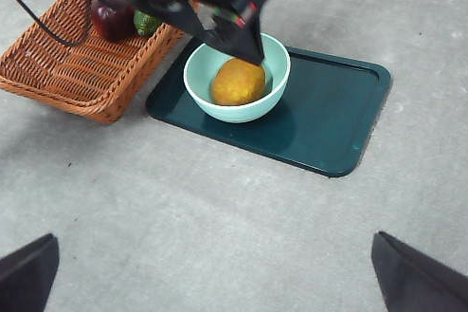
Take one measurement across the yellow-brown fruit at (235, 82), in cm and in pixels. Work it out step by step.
Real span ≈ 6.2 cm
Opposite edges: (211, 82), (266, 82)
Span in pixels = 266 − 211 = 55 px
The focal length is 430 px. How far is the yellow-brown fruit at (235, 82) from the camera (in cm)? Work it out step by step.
Depth = focal length × real span / span in pixels = 430 × 6.2 / 55 = 48.5 cm
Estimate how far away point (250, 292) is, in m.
0.386
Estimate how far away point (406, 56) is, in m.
0.517
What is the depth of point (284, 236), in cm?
41.2
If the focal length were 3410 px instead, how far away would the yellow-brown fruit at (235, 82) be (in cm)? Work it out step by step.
Depth = focal length × real span / span in pixels = 3410 × 6.2 / 55 = 384.4 cm
